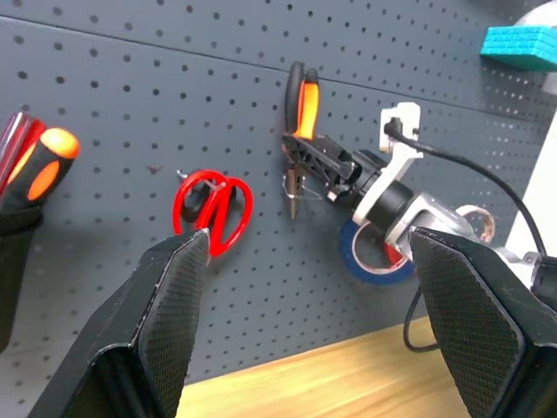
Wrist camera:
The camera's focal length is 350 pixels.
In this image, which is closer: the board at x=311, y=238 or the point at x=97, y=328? the point at x=97, y=328
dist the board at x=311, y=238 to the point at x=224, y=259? approximately 12.0 centimetres
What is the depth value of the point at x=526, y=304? approximately 6.5 centimetres
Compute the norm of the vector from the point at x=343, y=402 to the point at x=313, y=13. approximately 46.2 centimetres
